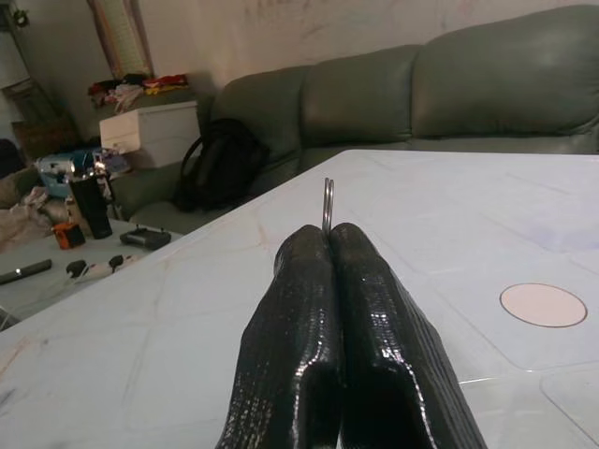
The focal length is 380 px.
<question>what is distance of the small round disc at (542, 304) to the camera
No need to be exact.</question>
<answer>24 cm</answer>
<question>How far is the spot at (510, 42) located from the spot at (591, 311)? No need to be exact.</question>
<answer>102 cm</answer>
<question>Is the spot at (484, 308) more than 50 cm from where the picture was taken?</question>
<answer>No</answer>
<question>Please report the distance between the lens and the spot at (510, 42). No need to be exact.</question>
<answer>101 cm</answer>
